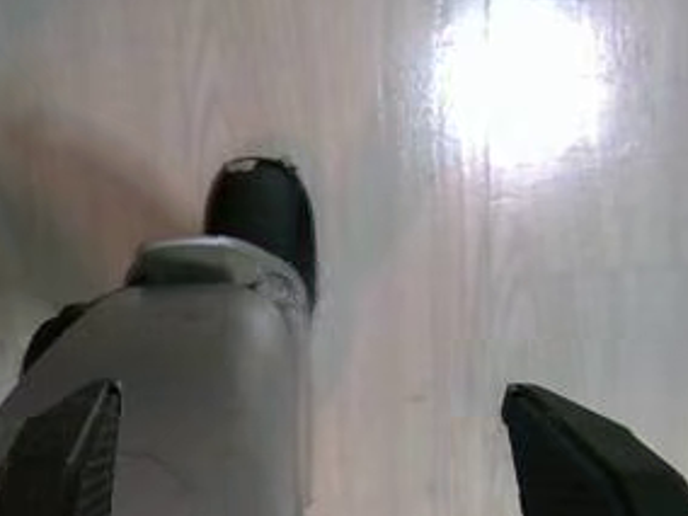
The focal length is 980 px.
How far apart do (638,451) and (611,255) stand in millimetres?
565

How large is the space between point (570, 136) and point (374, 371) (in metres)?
0.191

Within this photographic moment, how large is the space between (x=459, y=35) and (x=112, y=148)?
0.729ft

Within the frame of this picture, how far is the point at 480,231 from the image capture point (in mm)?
631

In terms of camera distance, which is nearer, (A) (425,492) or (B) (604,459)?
(B) (604,459)

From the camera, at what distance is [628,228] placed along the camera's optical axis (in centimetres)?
64.0

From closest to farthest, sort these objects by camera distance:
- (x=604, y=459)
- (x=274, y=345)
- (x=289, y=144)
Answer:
(x=604, y=459) < (x=274, y=345) < (x=289, y=144)

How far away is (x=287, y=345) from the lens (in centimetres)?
27.4

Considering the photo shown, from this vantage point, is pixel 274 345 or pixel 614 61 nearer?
pixel 274 345

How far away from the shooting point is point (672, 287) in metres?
0.651

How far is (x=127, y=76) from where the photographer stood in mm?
589

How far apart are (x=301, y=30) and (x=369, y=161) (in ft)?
0.295

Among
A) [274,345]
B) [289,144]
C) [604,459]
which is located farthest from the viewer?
[289,144]

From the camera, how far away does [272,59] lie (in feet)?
1.953

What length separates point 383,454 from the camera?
65.6 cm

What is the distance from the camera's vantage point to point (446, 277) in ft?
2.083

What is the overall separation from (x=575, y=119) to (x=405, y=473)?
25.3 cm

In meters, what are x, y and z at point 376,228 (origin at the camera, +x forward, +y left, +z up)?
(0.624, -0.018, 0.018)

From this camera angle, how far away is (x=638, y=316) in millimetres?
653

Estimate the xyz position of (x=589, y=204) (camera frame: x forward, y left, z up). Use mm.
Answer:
(635, -150, 33)

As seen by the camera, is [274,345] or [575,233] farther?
[575,233]

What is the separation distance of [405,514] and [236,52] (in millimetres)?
327

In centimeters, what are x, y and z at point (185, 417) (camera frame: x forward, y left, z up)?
(18.3, 3.1, -3.0)
